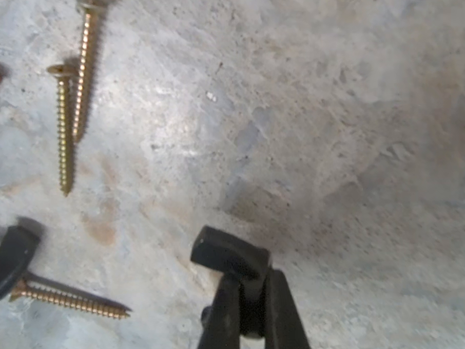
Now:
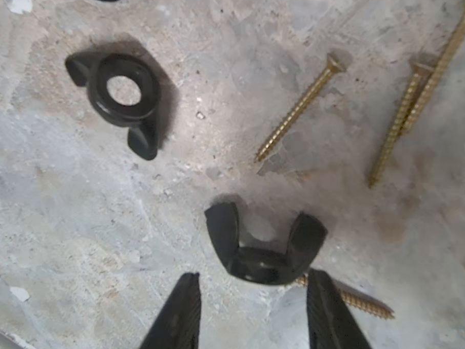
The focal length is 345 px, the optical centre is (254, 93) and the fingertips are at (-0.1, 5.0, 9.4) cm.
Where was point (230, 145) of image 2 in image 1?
out of view
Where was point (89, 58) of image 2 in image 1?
out of view
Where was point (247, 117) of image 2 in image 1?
out of view
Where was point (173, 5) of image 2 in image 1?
out of view
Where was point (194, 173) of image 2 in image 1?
out of view
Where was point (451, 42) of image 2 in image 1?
[85, 43]
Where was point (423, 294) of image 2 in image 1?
[151, 290]
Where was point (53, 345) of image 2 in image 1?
out of view
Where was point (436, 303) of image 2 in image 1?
[165, 297]
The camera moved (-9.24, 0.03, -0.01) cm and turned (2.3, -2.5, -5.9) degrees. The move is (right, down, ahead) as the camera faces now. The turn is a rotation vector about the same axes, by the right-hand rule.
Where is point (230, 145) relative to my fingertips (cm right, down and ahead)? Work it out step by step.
In image 1: out of view, so can't triangulate
Depth ≈ 11.3 cm
Right of the camera = (x − centre x) × depth / focal length = (230 − 254) × 11.3 / 345 = -0.8 cm
Down from the camera = (y − centre y) × depth / focal length = (145 − 93) × 11.3 / 345 = 1.7 cm
Offset = (right, down, depth) − fingertips = (-0.8, 1.7, 11.3) − (-0.1, 5.0, 9.4) = (-0.7, -3.3, 1.9) cm
Would the fingertips close on that exact spot? no
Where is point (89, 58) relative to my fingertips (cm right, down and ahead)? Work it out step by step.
In image 1: out of view, so can't triangulate
Depth ≈ 10.6 cm
Right of the camera = (x − centre x) × depth / focal length = (89 − 254) × 10.6 / 345 = -5.1 cm
Down from the camera = (y − centre y) × depth / focal length = (58 − 93) × 10.6 / 345 = -1.1 cm
Offset = (right, down, depth) − fingertips = (-5.1, -1.1, 10.6) − (-0.1, 5.0, 9.4) = (-5.0, -6.1, 1.2) cm
Would the fingertips close on that exact spot? no
